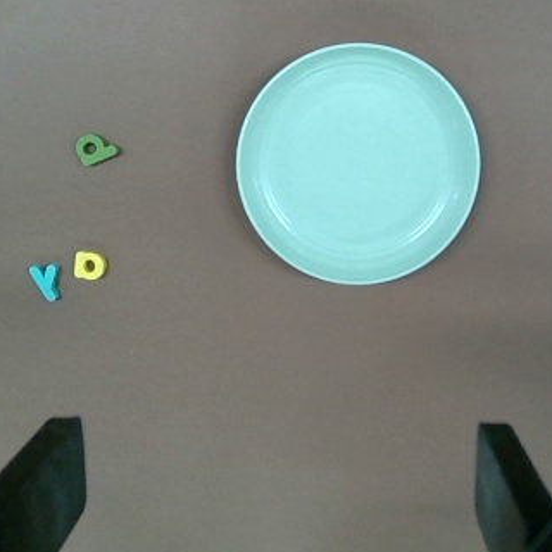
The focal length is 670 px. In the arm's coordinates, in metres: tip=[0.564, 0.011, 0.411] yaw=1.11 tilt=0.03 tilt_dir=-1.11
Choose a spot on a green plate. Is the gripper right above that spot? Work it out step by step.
Green plate: pixel (357, 144)
Spot straight below the gripper: (320, 199)
Gap right in the image ≈ 0.031 m
Gap up in the image ≈ 0.047 m
Image right, in the arm's axes = (cos(yaw), sin(yaw)) = (cos(1.11), sin(1.11)) = (0.445, 0.896)
Image up, in the arm's axes = (-sin(yaw), cos(yaw)) = (-0.896, 0.445)
Move = gap right · image right + gap up · image up = 0.031 · (0.445, 0.896) + 0.047 · (-0.896, 0.445) = (-0.028, 0.049) m
Goal = tip + move = (0.564, 0.011) + (-0.028, 0.049) = (0.536, 0.060) m
Length of the move = √((-0.028)² + 0.049²) = 0.056 m
Lined up (within 0.02 m)? 0.056 ≥ 0.02, so no
